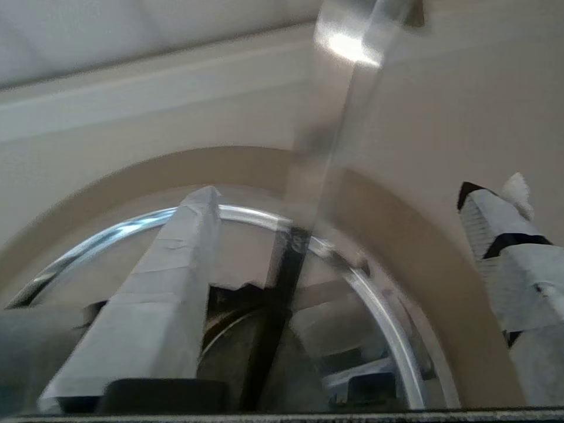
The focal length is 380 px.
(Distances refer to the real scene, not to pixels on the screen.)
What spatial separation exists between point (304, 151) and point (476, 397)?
152mm

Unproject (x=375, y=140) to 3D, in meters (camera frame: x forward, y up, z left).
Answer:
(0.220, 0.042, -0.055)

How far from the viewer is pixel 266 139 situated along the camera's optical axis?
0.771 ft

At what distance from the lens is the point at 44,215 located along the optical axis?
10.02 inches

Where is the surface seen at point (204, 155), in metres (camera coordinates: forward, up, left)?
(0.235, 0.034, 0.047)

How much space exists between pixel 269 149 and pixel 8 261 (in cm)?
17.2

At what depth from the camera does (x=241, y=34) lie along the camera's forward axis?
0.244 m

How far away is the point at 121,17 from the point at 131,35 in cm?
1.3

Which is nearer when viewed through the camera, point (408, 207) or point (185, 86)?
point (408, 207)

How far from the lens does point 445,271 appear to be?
180mm

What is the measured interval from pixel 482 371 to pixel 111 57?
0.924 ft

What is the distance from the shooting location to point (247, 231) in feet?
0.667

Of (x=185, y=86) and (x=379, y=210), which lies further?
(x=185, y=86)

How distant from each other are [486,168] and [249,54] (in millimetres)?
155

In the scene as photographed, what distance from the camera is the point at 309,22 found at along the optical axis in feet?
0.780

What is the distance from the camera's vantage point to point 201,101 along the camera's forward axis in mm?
261

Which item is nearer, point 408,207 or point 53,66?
point 408,207

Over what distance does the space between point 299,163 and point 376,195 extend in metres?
0.049

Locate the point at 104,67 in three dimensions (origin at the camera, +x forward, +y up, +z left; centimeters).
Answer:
(26.6, 9.8, 12.0)

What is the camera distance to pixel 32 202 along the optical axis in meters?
0.262

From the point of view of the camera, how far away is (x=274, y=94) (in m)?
0.248
